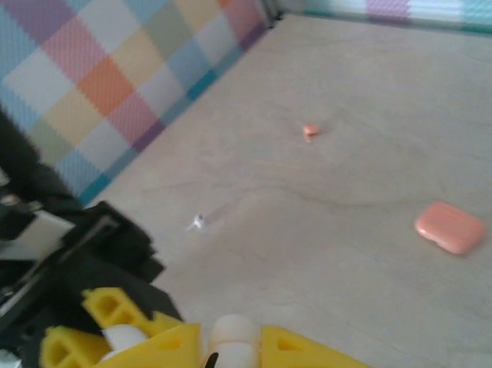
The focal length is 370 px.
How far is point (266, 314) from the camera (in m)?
0.448
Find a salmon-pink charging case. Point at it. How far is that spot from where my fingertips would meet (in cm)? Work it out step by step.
Where the fingertips would meet: pixel (230, 347), depth ~ 9.3 cm
Salmon-pink charging case: pixel (455, 230), depth ~ 38.5 cm
Ahead = object depth - fingertip depth = 38.5 - 9.3 = 29.2 cm
Right of the fingertips ~ 23.8 cm
Down from the fingertips ~ -1.1 cm
Distance = sqrt(ahead**2 + right**2 + down**2) = sqrt(29.2**2 + 23.8**2 + (-1.1)**2) = 37.7 cm
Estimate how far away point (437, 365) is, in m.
0.343
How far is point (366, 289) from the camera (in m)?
0.411
